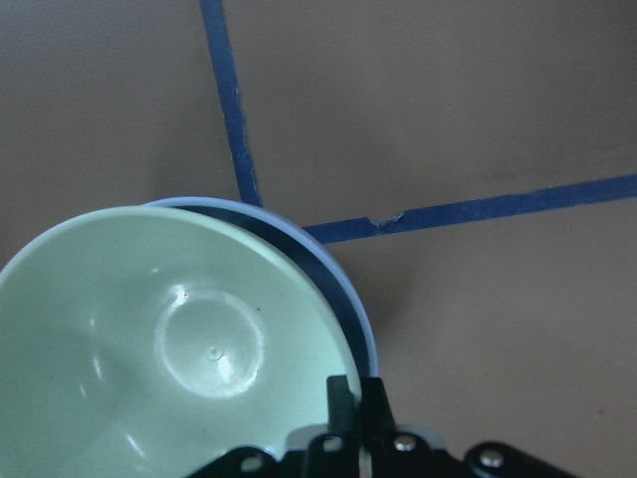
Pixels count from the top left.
My fingers vs the green bowl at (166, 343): how far apart, left to right?
A) left 8.0 centimetres
B) right 8.0 centimetres
A)
After a 9.8 centimetres push forward along its pointing axis, is the end effector still shy of the green bowl?
A) Yes
B) No
B)
